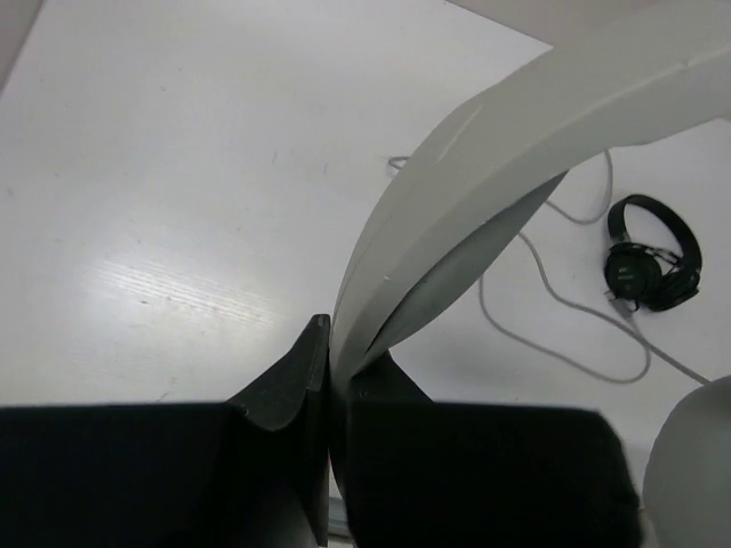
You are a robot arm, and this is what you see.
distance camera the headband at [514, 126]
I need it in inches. Approximately 3.1 in.
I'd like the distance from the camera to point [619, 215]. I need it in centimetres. Approximately 62.6 cm.
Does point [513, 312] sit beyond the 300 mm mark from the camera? Yes.
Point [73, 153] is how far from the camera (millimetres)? Approximately 500 mm.
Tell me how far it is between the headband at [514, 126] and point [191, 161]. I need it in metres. Approximately 0.520 m.
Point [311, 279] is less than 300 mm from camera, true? No.
